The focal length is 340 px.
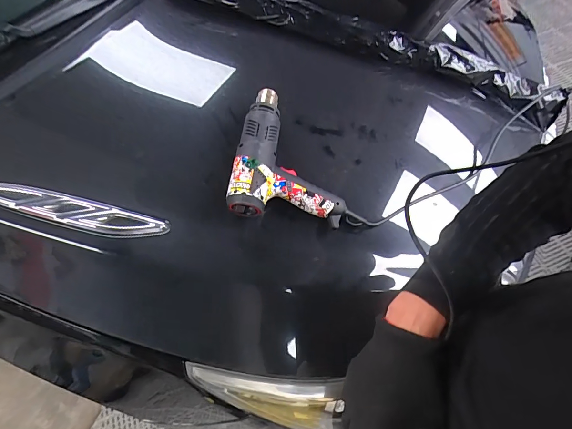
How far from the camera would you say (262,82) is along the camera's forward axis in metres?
0.67

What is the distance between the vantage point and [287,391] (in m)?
0.53

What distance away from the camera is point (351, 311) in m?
0.53

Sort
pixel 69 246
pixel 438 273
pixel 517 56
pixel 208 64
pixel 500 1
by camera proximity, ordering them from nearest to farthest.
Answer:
pixel 438 273, pixel 69 246, pixel 208 64, pixel 500 1, pixel 517 56

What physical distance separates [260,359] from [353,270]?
19.5 centimetres

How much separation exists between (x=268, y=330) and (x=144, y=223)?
0.25 m

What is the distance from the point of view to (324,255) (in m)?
0.55

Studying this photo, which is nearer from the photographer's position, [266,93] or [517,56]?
[266,93]

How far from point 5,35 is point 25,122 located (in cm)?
17.0

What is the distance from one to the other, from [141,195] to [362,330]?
401mm

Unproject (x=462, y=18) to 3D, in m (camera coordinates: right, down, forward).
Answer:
(0.817, -0.907, 1.594)

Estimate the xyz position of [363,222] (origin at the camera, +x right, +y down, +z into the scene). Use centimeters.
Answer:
(12.7, 1.3, 56.1)

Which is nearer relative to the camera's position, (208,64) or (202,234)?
(202,234)

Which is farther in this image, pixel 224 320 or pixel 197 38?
pixel 197 38

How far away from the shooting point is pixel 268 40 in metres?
0.64

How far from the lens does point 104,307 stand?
0.50 metres

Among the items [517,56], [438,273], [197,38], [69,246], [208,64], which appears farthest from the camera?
[517,56]

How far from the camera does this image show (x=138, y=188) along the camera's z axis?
1.769ft

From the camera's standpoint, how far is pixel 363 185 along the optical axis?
1.963 feet

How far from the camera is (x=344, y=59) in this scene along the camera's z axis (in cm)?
66.1

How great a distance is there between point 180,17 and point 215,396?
0.69m

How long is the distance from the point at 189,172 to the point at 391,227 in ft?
1.13

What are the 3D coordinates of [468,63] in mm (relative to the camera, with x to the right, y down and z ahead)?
(338, -280, 640)
